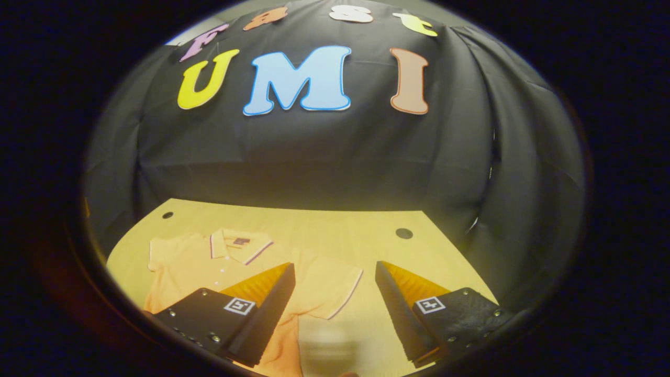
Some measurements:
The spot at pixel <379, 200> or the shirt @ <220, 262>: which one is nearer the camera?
The shirt @ <220, 262> is the nearer one.
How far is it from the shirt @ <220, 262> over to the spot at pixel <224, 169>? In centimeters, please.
37.0 centimeters or so.
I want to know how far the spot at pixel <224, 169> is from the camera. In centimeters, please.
49.7 centimeters or so.
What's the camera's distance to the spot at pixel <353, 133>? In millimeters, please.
The camera is 481 millimeters from the spot at pixel <353, 133>.
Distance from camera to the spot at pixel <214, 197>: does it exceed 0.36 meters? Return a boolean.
true
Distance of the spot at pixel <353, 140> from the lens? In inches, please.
It's roughly 19.3 inches from the lens.
